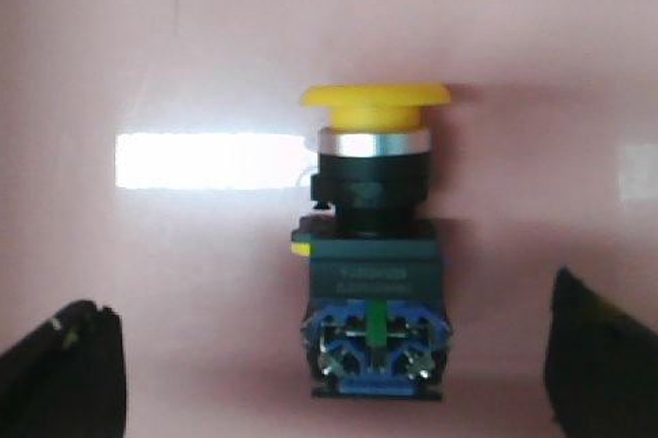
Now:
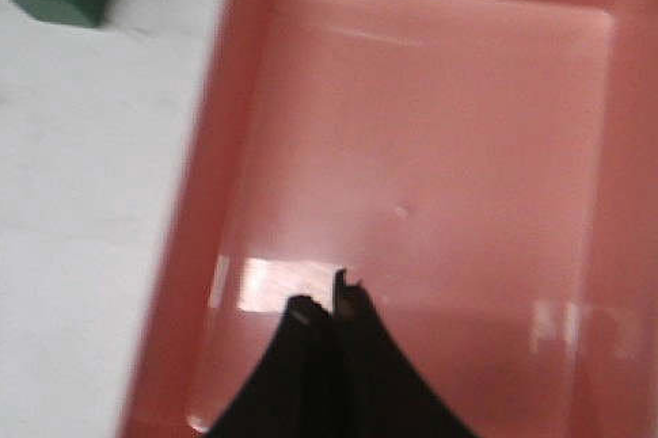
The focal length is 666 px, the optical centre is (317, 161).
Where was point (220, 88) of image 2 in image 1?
out of view
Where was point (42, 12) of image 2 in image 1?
out of view
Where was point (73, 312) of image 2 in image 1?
out of view
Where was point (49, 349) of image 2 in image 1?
out of view
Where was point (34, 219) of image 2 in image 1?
out of view
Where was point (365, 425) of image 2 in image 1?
on the gripper
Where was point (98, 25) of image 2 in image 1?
out of view
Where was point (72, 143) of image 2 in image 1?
out of view
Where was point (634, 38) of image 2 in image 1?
out of view
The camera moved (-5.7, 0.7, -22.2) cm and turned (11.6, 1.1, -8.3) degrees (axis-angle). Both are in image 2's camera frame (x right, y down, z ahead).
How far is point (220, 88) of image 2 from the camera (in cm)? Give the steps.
Same point in image 1: out of view, so can't triangulate
Depth: about 35.1 cm
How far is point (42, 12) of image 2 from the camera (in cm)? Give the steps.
Same point in image 1: out of view, so can't triangulate
Depth: about 43.2 cm
